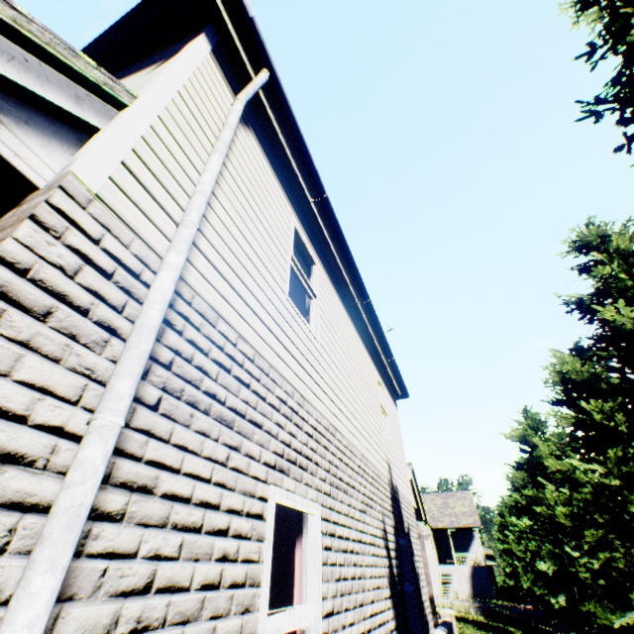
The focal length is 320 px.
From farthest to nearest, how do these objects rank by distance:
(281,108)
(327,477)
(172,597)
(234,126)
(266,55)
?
(281,108) > (266,55) > (327,477) > (234,126) > (172,597)

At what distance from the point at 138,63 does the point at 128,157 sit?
453cm

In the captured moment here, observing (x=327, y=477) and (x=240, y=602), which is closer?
(x=240, y=602)

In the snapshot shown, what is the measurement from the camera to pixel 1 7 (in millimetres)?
1362

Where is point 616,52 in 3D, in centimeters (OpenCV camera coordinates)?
(401, -354, 425)

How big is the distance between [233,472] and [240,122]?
11.7 ft

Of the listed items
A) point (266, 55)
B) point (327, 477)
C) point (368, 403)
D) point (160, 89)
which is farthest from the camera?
point (368, 403)

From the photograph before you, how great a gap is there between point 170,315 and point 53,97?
1216 millimetres

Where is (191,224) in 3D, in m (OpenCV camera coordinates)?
(-0.81, -0.60, 2.04)

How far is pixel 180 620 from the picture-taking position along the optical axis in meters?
1.46

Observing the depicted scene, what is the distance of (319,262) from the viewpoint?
5469mm

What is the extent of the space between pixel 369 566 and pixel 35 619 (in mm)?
4248

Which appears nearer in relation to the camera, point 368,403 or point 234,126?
point 234,126

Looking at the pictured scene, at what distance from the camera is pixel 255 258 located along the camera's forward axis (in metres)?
3.11

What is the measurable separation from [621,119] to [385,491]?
716cm

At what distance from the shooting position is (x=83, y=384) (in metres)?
1.30

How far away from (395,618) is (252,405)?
468 centimetres

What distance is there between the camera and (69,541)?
101cm

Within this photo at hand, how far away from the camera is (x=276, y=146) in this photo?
448 cm

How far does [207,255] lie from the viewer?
236cm

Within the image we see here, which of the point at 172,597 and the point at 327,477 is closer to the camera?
the point at 172,597

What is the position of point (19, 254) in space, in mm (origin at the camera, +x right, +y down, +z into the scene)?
(-1122, -237, 1194)

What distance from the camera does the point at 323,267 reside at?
5.63m
